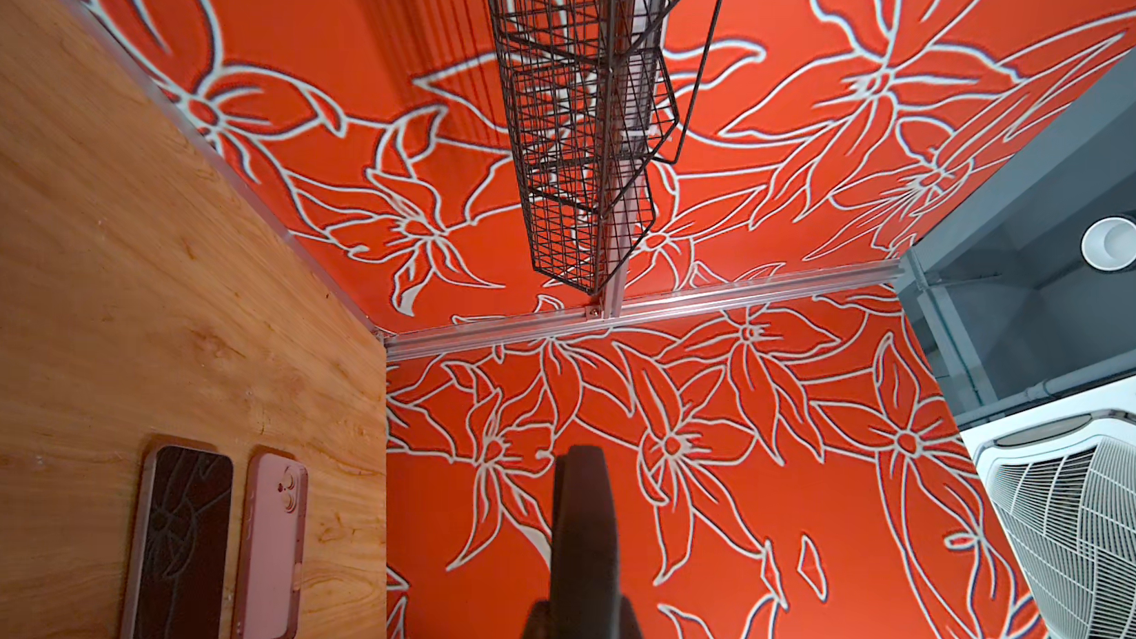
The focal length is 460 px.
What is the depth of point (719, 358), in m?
0.832
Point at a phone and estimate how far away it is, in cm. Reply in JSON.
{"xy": [185, 499], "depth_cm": 31.8}
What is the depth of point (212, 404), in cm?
36.8
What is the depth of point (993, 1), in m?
0.424
